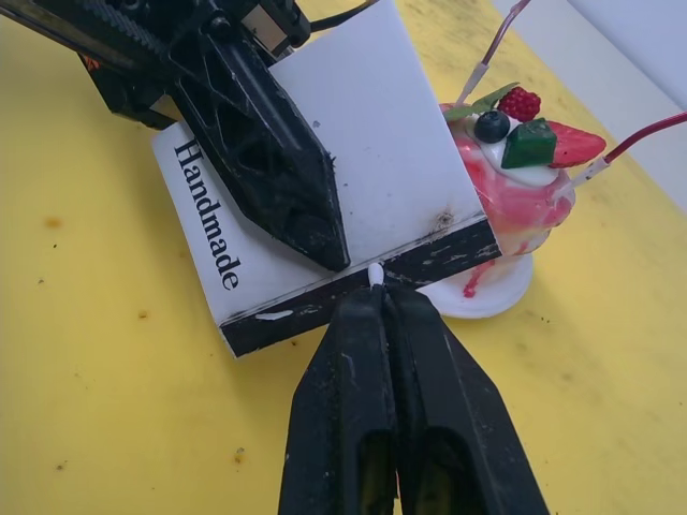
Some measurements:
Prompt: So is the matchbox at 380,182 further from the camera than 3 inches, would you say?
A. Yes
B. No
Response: A.

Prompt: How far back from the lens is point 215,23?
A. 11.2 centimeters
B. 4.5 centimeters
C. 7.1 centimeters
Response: A.

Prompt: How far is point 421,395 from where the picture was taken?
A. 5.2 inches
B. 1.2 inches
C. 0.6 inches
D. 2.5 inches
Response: D.

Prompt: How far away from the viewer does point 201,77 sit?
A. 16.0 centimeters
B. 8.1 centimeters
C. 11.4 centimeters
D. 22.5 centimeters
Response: C.

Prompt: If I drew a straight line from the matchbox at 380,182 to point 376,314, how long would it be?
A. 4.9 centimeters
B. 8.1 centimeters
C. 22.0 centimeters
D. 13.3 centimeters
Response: A.

